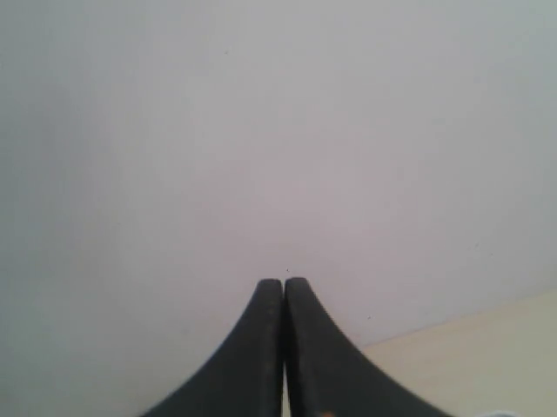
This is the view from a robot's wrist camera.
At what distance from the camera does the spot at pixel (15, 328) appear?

Roughly 88.5 centimeters.

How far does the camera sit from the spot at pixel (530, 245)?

Roughly 63.2 centimeters.

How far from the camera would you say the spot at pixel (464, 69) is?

Roughly 58.6 centimeters.

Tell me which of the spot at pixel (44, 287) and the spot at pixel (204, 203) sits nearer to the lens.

The spot at pixel (204, 203).

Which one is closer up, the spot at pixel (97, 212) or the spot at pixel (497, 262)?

The spot at pixel (497, 262).

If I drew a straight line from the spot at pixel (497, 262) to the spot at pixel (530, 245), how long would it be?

Roughly 5.1 centimeters.

